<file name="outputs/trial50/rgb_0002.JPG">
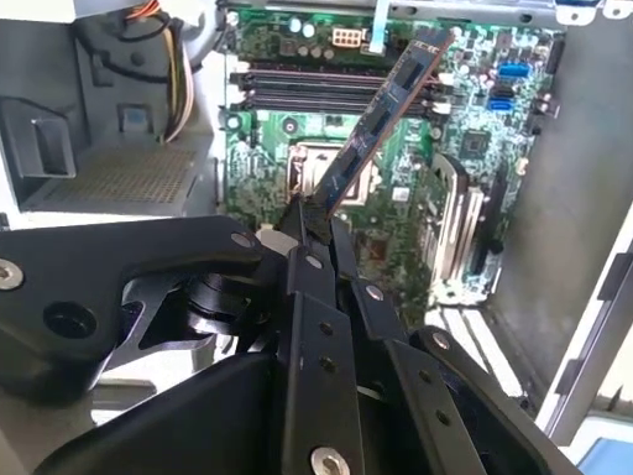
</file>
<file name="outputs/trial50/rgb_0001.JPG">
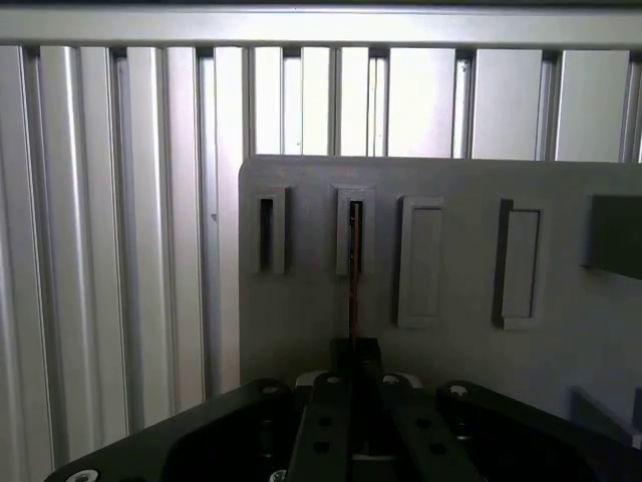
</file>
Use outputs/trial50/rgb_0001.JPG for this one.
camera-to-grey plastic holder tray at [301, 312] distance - 0.184 m.
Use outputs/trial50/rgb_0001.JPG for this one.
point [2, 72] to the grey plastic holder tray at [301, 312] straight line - 0.177 m.
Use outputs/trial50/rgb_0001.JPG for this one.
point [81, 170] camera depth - 0.187 m.
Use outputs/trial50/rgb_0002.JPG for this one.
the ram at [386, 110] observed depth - 0.151 m.
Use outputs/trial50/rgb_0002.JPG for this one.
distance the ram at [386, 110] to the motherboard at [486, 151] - 0.272 m.
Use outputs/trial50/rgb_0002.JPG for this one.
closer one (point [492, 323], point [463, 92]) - Point [463, 92].
